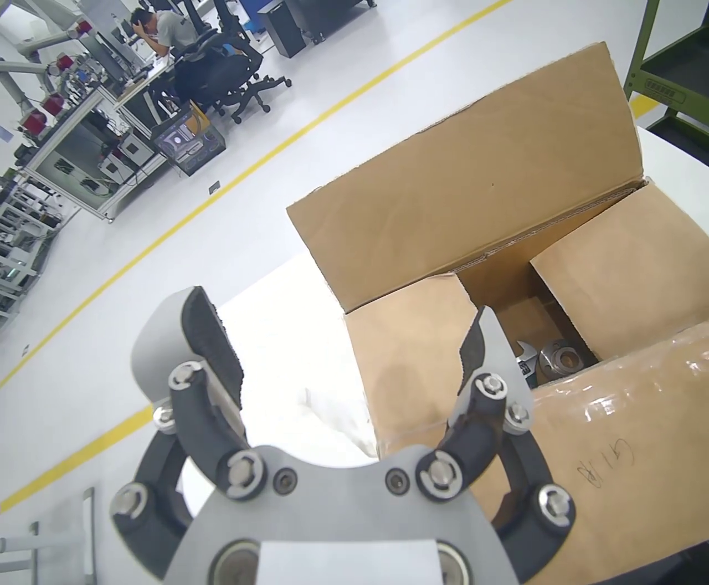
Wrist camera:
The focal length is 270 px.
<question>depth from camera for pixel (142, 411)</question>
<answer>It's roughly 4.6 feet from the lens.</answer>
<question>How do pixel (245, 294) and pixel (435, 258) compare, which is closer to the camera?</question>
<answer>Pixel (435, 258) is nearer the lens.</answer>
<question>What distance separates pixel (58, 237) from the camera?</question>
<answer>About 11.2 feet.</answer>
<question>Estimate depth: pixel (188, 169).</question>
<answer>7.8 feet from the camera.</answer>
